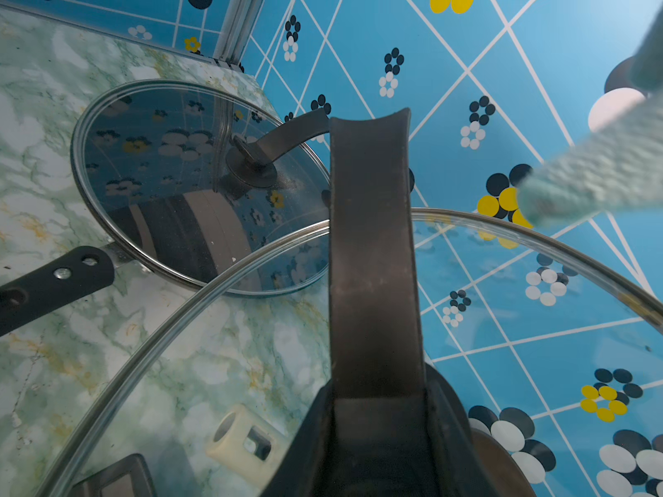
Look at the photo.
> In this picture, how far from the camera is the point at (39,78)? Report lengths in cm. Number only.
39.5
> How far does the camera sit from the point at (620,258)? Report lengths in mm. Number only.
320
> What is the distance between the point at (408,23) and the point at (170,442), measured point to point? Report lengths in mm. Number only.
596
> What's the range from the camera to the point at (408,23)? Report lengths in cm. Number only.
42.9
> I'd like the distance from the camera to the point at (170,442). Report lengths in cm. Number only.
28.9
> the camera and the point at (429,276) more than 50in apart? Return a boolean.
false
